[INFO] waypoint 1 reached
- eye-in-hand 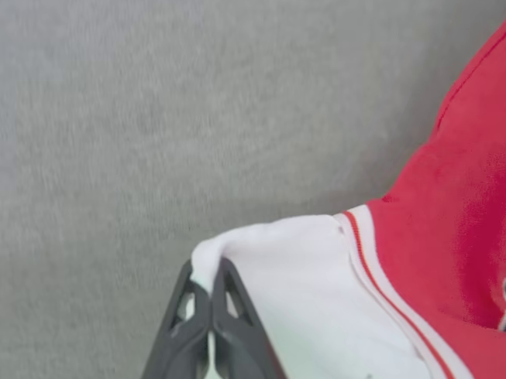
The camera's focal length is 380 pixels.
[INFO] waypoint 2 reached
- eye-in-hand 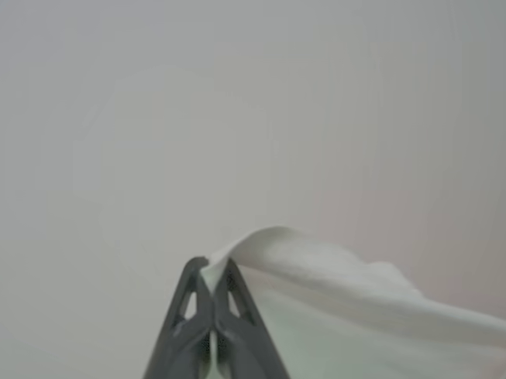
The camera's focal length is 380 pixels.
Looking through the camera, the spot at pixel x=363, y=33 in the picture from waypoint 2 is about 14.1 inches away.
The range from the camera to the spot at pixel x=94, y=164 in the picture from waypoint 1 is 9.0 inches.
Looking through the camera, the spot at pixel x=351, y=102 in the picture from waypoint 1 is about 9.6 inches away.
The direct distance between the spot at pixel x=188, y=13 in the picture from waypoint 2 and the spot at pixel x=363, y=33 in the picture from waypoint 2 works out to 6.2 inches.
